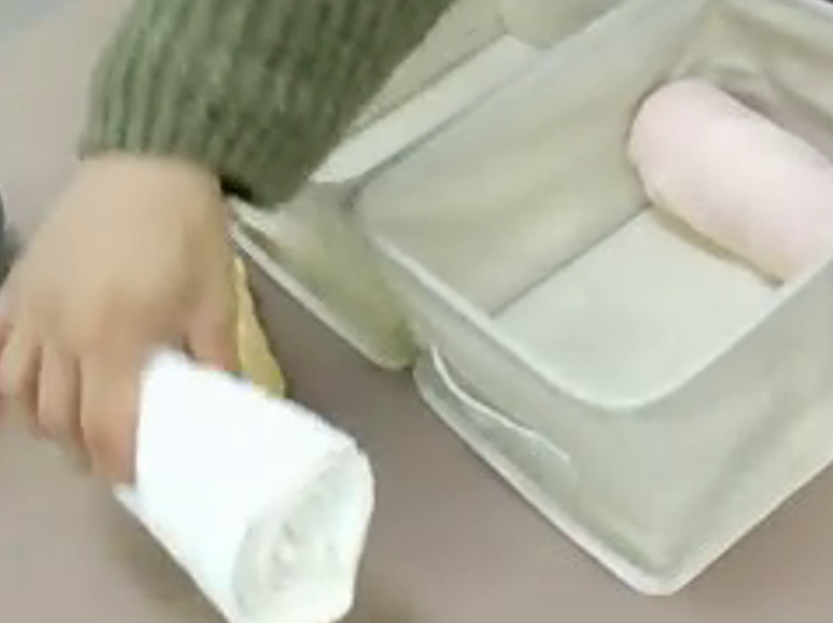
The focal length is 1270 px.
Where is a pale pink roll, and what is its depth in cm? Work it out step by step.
Position in the image: (726, 173)
Opposite edges: (715, 242), (780, 126)
Apparent span = √((780 - 715)² + (242 - 126)²) = 133 px
True span ≈ 7.7 cm
Depth = focal length · true span / apparent span = 1270 · 7.7 / 133 = 73.5 cm
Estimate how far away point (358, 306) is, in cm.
75.1
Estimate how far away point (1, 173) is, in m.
1.020
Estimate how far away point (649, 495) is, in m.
0.549
